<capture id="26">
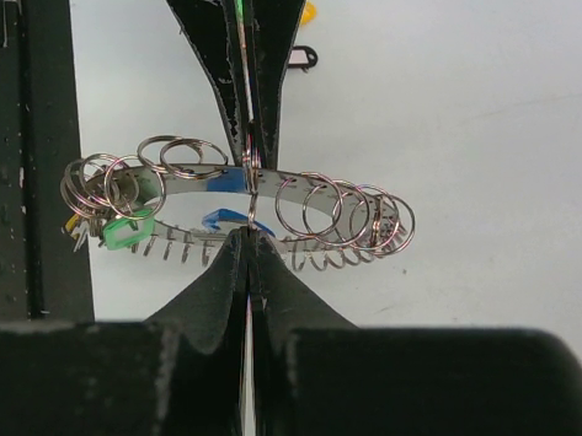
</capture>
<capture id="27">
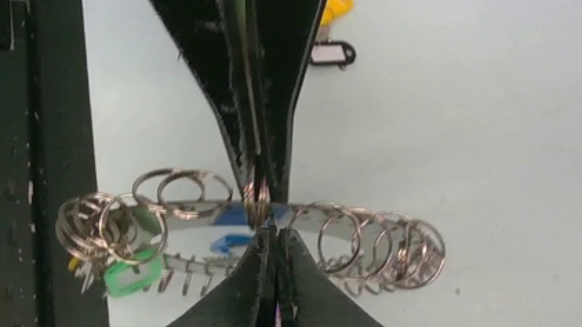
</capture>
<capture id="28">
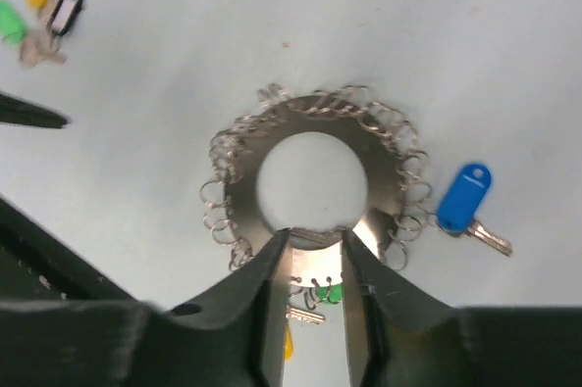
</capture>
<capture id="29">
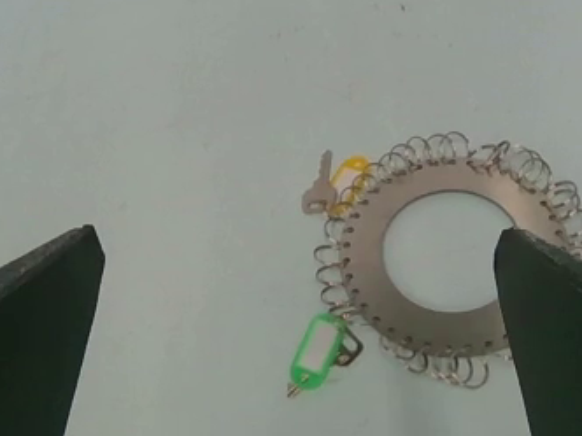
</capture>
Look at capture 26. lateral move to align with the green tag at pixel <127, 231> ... Left 5.5 cm
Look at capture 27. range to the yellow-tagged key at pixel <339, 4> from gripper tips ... 35.4 cm
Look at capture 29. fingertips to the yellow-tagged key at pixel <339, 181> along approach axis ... 20.3 cm
